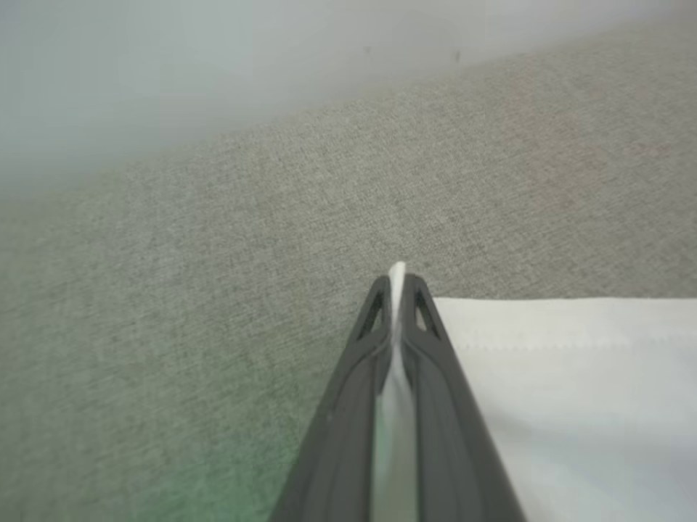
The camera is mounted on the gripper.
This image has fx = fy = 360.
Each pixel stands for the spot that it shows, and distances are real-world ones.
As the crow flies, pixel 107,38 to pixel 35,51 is 3.7 centimeters.
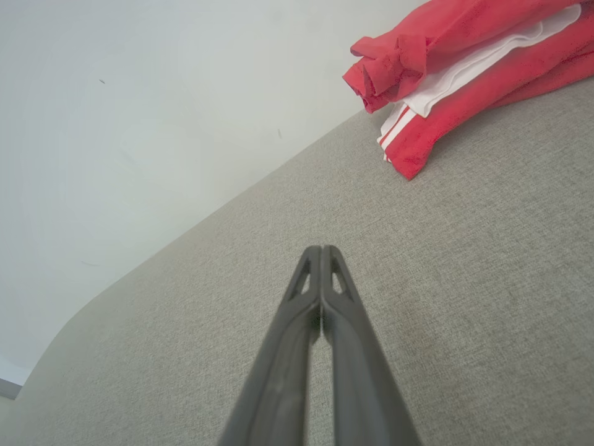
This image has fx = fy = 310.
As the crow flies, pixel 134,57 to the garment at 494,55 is 51.7 centimeters.
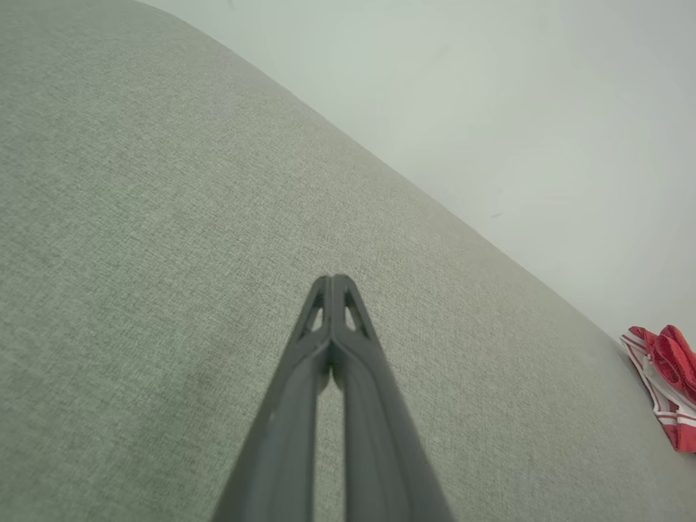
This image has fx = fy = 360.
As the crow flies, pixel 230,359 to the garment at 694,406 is 52.1 centimeters.
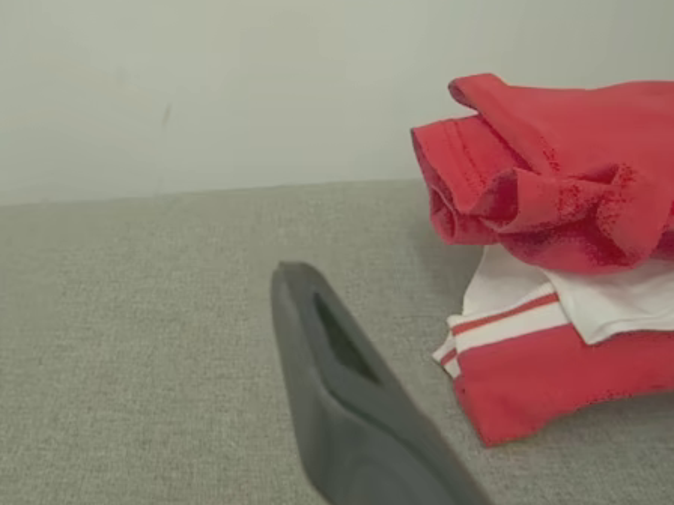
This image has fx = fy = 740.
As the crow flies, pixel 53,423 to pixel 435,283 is 16.9 centimeters.
